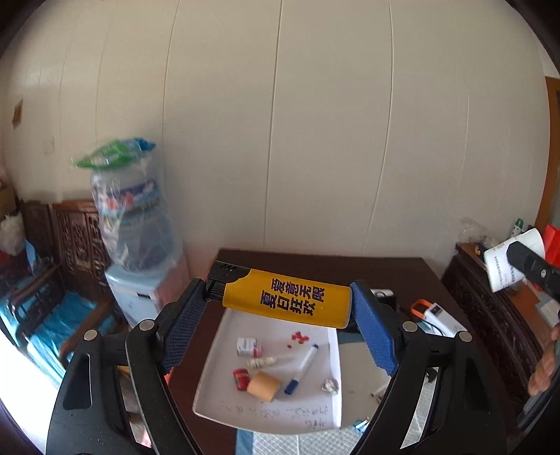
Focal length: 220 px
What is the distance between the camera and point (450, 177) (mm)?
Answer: Depth: 650 mm.
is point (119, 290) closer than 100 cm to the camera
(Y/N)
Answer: Y
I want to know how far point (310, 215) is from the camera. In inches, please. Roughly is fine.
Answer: Maybe 30 in.
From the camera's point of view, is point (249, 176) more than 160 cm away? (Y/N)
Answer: N
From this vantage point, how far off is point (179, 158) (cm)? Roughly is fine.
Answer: Roughly 67 cm from the viewpoint.
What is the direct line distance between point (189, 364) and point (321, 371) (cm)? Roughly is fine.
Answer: Just about 28 cm.
